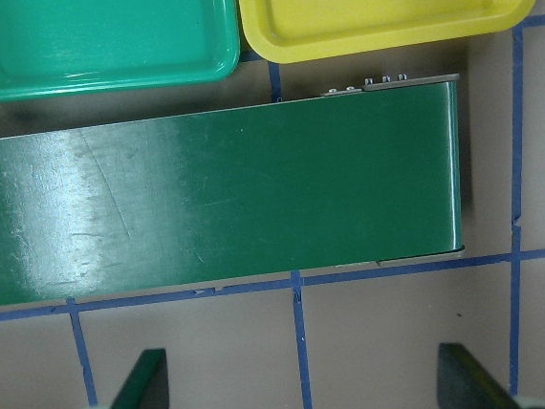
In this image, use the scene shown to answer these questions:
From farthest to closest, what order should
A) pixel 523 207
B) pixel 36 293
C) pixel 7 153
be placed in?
pixel 523 207, pixel 36 293, pixel 7 153

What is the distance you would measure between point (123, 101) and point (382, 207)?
26.5 centimetres

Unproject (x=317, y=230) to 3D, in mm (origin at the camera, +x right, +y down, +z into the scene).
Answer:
(40, 23, 393)

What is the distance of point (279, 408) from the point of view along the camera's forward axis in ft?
1.693

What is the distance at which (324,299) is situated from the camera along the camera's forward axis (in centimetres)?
48.3

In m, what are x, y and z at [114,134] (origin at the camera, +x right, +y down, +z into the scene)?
(-0.133, -0.059, 0.370)

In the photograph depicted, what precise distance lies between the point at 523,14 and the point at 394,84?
0.144 m

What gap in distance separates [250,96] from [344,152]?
11.5 cm

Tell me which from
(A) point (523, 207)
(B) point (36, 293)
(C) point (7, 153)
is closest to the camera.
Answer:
(C) point (7, 153)

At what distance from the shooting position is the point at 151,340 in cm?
49.1

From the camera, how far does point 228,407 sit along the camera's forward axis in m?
0.514

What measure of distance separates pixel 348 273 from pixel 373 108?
0.614 ft

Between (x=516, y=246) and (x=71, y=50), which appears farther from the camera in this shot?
(x=516, y=246)

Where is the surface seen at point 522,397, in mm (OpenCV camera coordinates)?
(290, 224, 522)

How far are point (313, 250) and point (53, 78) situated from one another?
293 millimetres

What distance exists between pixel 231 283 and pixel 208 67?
0.222 m

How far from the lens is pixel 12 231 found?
0.390 meters

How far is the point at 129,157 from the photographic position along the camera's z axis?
0.375 m

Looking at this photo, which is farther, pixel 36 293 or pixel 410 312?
pixel 410 312

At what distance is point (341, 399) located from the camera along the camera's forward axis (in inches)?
20.31

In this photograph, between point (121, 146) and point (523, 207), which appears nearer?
point (121, 146)

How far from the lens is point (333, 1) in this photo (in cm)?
41.0

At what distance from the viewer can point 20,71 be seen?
16.45 inches
